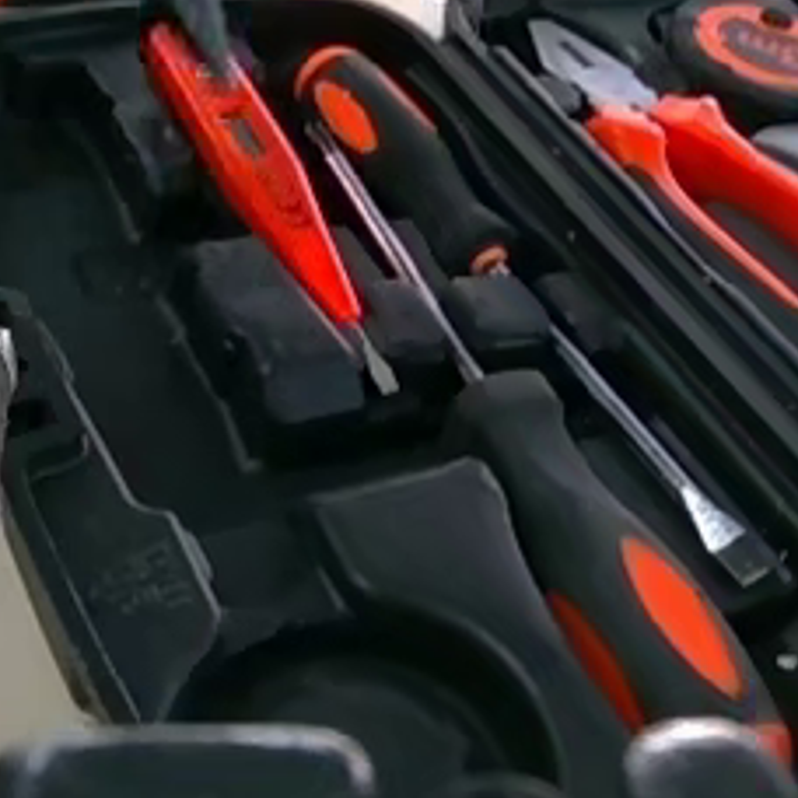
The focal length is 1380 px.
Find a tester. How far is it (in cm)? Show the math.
Pixel: (239, 152)
Edge pixels: (220, 198), (295, 152)
Apparent size = √((295 - 220)² + (198 - 152)²) = 88 px
Real size ≈ 1.9 cm
Distance from the camera = focal length · real size / apparent size = 1380 · 1.9 / 88 = 29.8 cm
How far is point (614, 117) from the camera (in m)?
0.34
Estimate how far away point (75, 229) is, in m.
0.31
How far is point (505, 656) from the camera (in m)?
0.22
